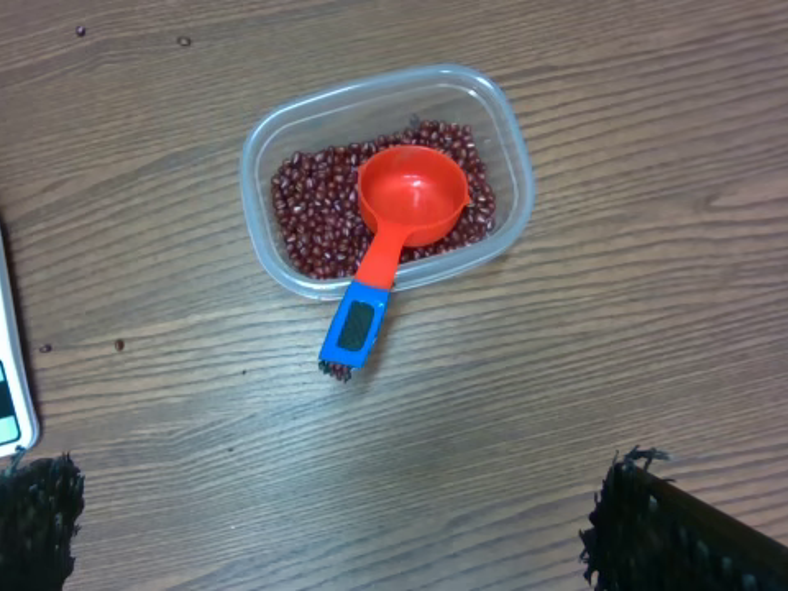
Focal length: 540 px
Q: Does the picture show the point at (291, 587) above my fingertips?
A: No.
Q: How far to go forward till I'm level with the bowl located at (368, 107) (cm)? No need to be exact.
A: 26 centimetres.
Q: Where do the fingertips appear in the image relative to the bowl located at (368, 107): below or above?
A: In the image, the fingertips are below the bowl located at (368, 107).
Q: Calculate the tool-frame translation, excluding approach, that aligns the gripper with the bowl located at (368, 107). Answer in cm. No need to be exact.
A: Right: 1 centimetre and up: 4 centimetres.
